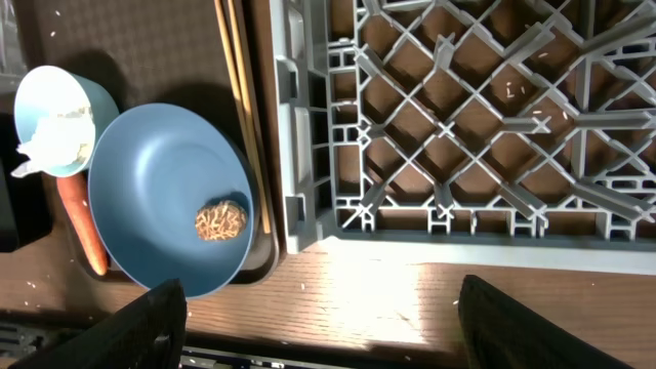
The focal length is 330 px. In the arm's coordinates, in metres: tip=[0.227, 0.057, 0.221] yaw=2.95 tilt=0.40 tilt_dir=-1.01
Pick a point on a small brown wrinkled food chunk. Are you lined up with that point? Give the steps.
Small brown wrinkled food chunk: at (221, 219)
Where the gripper would land: (393, 186)
Gap right in the picture ≈ -0.171 m
Gap up in the picture ≈ -0.039 m
Picture right, in the arm's axes = (cos(yaw), sin(yaw)) = (cos(2.95), sin(2.95)) = (-0.982, 0.190)
Picture up, in the arm's axes = (-sin(yaw), cos(yaw)) = (-0.190, -0.982)
Move = gap right × picture right + gap up × picture up = -0.171 × (-0.982, 0.190) + (-0.039) × (-0.190, -0.982) = (0.175, 0.006) m
Goal = tip + move = (0.227, 0.057) + (0.175, 0.006) = (0.402, 0.063) m
Distance to move = √(0.175² + 0.006²) = 0.175 m
Lined up (within 0.02 m)? 0.175 ≥ 0.02, so no
